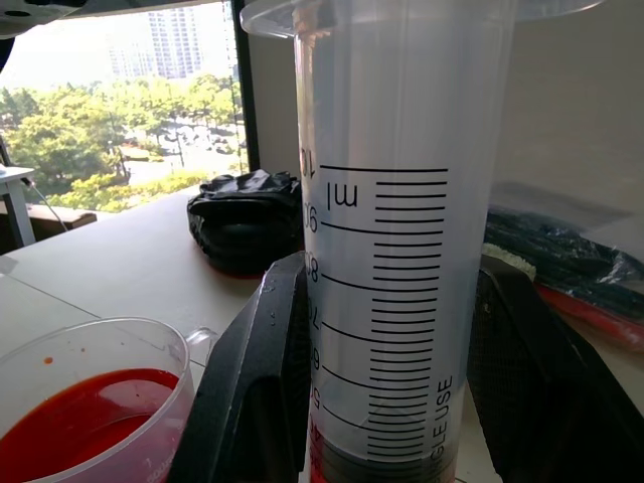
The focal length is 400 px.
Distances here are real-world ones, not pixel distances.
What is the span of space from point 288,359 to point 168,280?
0.45 m

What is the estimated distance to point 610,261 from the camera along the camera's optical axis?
0.34 m

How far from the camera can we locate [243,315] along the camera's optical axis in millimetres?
68

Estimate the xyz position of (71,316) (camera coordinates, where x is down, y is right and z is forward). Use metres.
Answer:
(0.077, -0.256, 0.411)

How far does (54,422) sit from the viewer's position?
20.6 cm

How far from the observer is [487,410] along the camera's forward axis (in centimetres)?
7.0

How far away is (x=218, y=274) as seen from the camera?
48.1 cm

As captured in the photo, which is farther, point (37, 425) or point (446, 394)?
point (37, 425)

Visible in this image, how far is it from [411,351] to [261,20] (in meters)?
0.06

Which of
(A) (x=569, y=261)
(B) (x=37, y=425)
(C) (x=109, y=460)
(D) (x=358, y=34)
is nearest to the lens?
(D) (x=358, y=34)

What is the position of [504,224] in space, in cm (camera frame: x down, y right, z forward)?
(-1.8, 18.9, 40.3)

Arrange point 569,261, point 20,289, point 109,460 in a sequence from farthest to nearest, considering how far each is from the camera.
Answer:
point 20,289
point 569,261
point 109,460

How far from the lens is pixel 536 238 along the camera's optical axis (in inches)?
14.75

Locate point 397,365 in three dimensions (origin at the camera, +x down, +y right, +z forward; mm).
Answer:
(21, 14, 68)

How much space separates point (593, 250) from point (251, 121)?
0.76 metres

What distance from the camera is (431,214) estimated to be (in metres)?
0.06

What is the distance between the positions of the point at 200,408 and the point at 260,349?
0.01 metres

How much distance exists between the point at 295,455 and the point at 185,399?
138mm

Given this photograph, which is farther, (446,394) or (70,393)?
(70,393)

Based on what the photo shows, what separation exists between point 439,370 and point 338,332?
20 millimetres

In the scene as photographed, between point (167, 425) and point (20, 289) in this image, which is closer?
point (167, 425)

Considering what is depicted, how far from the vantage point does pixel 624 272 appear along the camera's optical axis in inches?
13.17

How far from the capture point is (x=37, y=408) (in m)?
0.20
